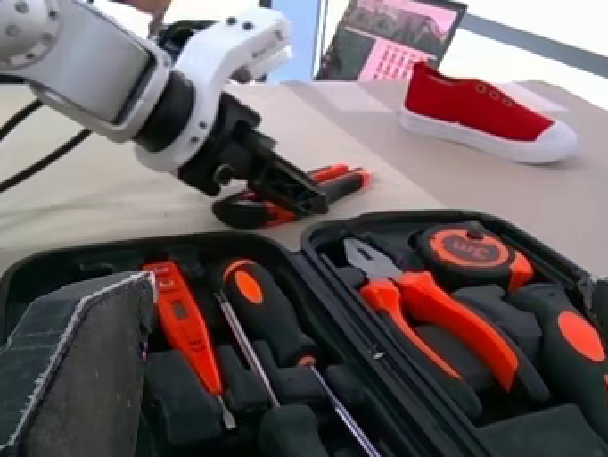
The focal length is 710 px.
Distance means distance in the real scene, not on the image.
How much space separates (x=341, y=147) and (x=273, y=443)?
0.408 m

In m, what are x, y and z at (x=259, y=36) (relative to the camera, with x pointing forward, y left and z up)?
(0.426, 0.025, 0.113)

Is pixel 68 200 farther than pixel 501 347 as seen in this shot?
Yes

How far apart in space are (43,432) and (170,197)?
430 millimetres

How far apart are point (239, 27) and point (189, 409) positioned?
0.823ft

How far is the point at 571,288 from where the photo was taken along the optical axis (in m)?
0.368

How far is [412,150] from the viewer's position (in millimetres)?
638

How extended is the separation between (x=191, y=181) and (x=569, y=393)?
0.247 m

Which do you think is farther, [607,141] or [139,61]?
[607,141]

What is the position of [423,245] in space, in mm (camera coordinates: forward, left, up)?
(397, -68, -9)

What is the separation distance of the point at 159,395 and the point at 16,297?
90 mm

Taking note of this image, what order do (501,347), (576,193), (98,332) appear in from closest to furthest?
(98,332) → (501,347) → (576,193)

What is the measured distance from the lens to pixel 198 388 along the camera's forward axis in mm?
274

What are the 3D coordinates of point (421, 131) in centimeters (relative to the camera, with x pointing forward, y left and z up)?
(67.7, -11.3, 9.2)

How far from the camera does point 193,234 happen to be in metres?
0.373

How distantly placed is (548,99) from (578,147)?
0.178 metres

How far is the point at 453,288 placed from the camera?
1.232 ft

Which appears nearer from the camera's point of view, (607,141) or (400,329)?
(400,329)

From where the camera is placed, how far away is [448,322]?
0.335m

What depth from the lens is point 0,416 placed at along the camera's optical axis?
0.200 feet

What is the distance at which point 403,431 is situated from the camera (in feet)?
0.859

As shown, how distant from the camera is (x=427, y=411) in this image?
269 millimetres

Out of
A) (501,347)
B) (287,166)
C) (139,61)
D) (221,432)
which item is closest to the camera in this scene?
(221,432)
